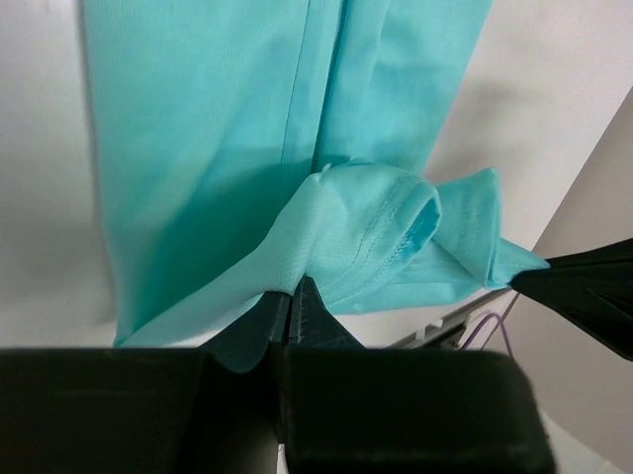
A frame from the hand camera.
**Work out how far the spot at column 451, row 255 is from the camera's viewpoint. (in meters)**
0.248 meters

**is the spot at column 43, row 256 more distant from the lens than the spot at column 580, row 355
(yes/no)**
no

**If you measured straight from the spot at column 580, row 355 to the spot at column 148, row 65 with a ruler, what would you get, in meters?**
0.801 meters

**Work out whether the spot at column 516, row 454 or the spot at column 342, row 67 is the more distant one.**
the spot at column 342, row 67

